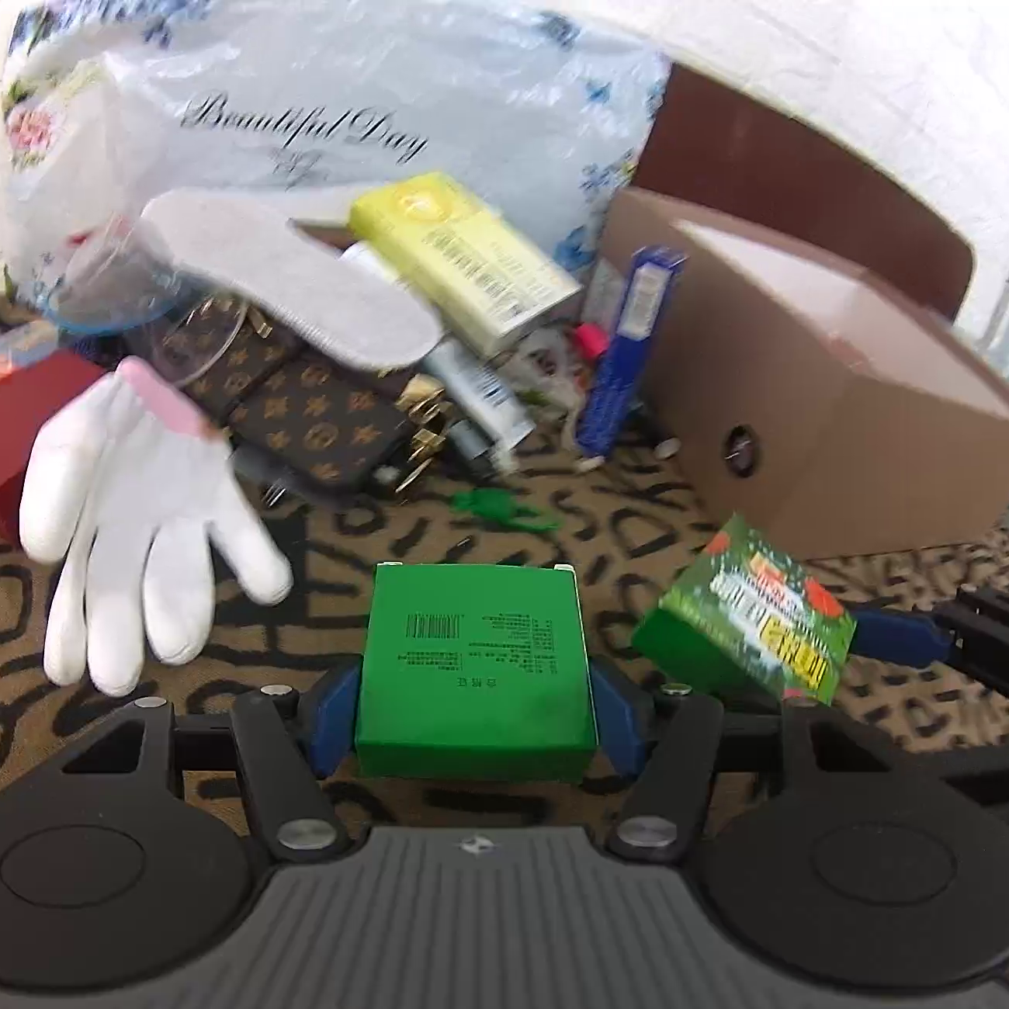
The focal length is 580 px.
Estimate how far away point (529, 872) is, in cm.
5.4
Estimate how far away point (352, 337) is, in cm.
24.2
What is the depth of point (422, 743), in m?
0.124
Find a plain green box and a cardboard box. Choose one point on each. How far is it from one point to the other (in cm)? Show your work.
Plain green box: at (476, 684), depth ≈ 13.3 cm
Cardboard box: at (833, 420), depth ≈ 20.3 cm
Gap across the image ≈ 16.9 cm
Depth gap = 20.3 - 13.3 = 7.0 cm
Total distance = √(gap across the image² + depth gap²) = √(16.9² + 7.0²) = 18.3 cm
